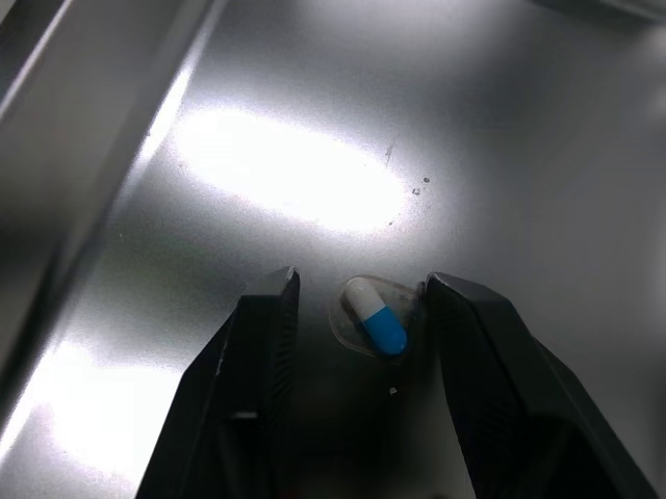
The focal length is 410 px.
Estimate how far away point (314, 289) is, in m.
0.103
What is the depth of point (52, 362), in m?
0.093
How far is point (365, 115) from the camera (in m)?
0.115
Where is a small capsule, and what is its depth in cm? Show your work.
Location: (382, 326)
Endpoints: (351, 280), (400, 353)
Span in pixels = √((400 - 351)² + (353 - 280)²) = 88 px
Actual span ≈ 2.1 cm
Depth = focal length · actual span / span in pixels = 410 · 2.1 / 88 = 9.8 cm
